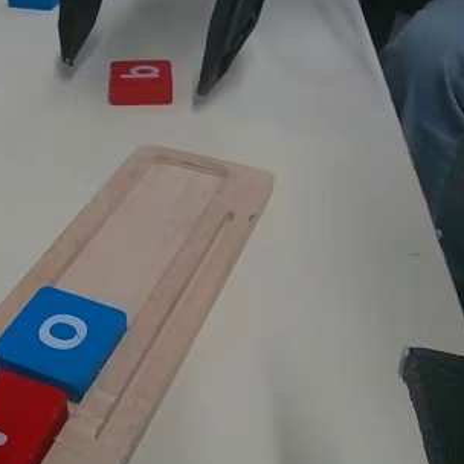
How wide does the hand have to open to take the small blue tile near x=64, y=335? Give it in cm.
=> roughly 2.8 cm
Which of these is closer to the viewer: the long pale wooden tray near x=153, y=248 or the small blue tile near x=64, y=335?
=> The small blue tile is nearer.
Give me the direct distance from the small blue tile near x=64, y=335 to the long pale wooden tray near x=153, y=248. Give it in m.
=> ~0.056 m
